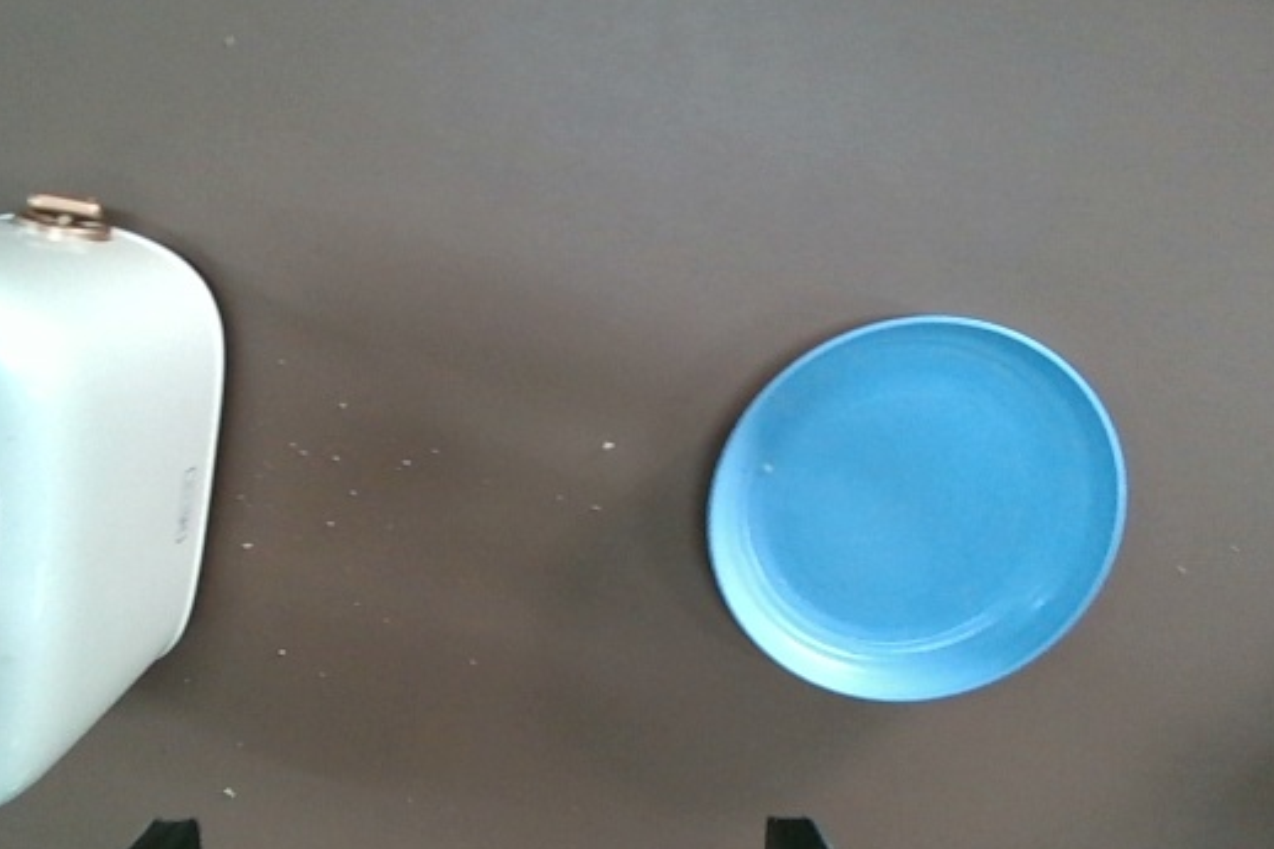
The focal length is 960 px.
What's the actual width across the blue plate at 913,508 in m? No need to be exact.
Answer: 0.20
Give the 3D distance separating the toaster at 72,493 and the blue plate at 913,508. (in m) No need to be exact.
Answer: 0.38
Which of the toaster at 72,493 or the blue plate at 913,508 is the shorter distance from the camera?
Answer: toaster
